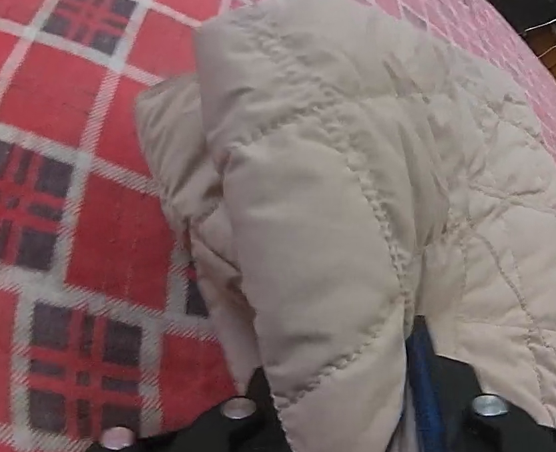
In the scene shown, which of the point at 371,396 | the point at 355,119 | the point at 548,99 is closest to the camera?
the point at 371,396

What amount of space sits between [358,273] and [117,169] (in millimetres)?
106

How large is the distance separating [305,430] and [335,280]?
0.112ft

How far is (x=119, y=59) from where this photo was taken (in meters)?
0.166

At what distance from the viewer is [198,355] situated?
0.479ft

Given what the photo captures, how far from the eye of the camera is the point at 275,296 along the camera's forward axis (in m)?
0.089

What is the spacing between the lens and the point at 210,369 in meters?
0.146

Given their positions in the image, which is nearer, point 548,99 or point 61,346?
point 61,346

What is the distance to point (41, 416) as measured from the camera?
10.9 cm

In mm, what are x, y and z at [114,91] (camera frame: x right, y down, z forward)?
(-72, -56, 160)

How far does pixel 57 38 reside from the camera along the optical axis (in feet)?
0.494

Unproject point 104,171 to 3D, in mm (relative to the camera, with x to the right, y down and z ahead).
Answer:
(-68, -20, 148)

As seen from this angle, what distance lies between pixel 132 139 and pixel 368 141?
0.101m

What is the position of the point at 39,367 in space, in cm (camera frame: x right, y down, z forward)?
(-8.2, 4.5, 11.4)

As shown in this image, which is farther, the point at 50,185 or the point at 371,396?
the point at 50,185

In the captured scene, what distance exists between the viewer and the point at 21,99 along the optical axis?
0.135 m

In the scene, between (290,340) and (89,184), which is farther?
(89,184)

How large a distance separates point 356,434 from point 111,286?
0.098 metres

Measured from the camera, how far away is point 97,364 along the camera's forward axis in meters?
0.126

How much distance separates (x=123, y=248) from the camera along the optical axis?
0.470ft

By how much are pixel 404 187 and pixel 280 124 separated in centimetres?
3.8

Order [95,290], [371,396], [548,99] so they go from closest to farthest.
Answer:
[371,396] → [95,290] → [548,99]
